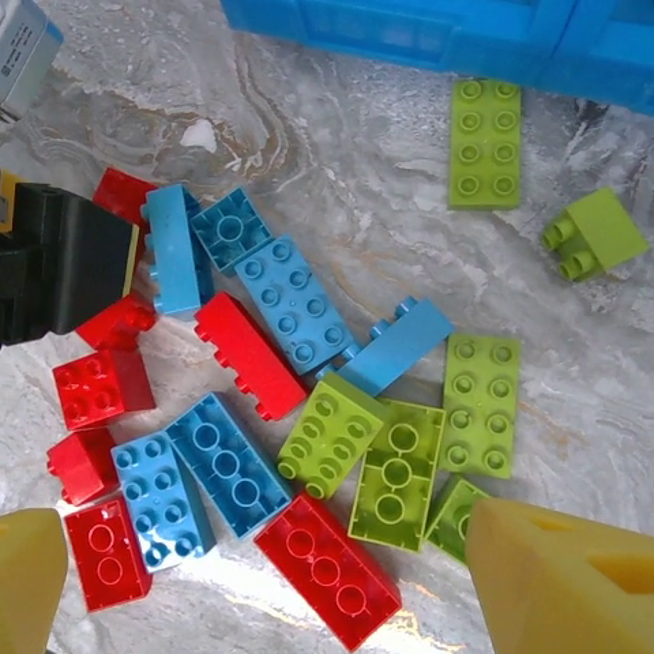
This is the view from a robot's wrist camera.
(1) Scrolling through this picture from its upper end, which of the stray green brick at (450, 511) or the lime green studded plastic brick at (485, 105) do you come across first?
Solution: the lime green studded plastic brick
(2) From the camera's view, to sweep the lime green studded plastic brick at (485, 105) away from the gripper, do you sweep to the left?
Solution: no
